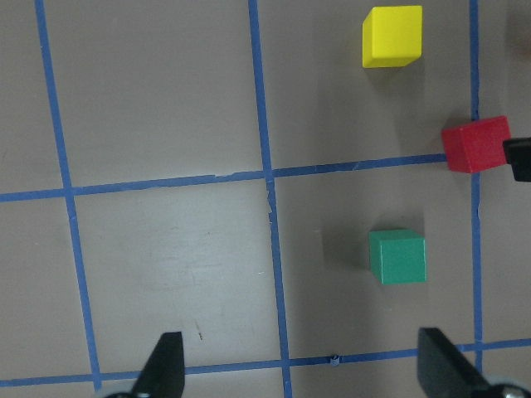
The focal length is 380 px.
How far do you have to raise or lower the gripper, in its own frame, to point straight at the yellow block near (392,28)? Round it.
20 cm up
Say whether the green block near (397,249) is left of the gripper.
no
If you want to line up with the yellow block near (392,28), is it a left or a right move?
right
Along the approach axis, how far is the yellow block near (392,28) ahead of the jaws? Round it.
25 cm
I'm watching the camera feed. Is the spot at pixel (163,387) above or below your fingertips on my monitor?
below
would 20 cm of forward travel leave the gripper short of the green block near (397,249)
yes
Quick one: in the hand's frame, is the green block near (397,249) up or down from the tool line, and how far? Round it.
2 cm down
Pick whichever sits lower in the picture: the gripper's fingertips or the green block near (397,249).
the gripper's fingertips
